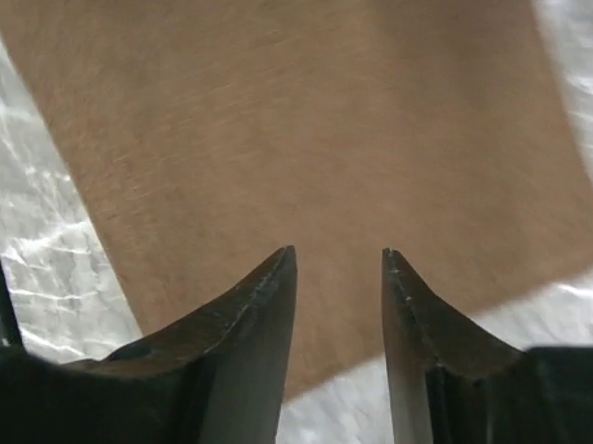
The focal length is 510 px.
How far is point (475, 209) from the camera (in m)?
0.267
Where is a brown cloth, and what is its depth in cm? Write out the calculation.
Position in the image: (262, 70)
Edges: (86, 203), (541, 45)
Apparent size = √((541 − 86)² + (203 − 45)²) = 482 px
Actual size ≈ 24.0 cm
Distance = focal length × actual size ÷ apparent size = 510 × 24.0 ÷ 482 = 25.4 cm
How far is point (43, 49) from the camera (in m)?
0.235
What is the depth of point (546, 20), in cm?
26.3
